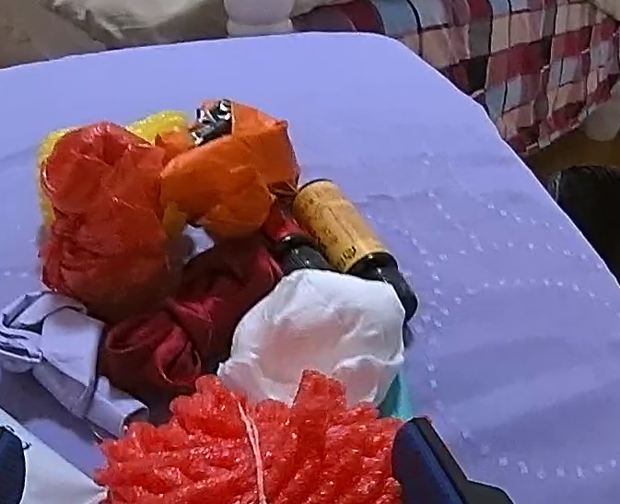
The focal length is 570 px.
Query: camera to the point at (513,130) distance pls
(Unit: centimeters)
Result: Approximately 99.3 centimeters.
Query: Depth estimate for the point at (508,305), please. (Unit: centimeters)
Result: 21.9 centimeters from the camera.
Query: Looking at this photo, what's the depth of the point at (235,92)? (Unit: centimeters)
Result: Its depth is about 35.1 centimeters.
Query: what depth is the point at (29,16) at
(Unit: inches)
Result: It's 26.8 inches away.
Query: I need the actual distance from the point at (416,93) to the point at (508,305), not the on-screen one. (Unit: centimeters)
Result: Just about 18.9 centimeters.
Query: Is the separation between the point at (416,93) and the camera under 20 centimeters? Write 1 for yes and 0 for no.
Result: 0
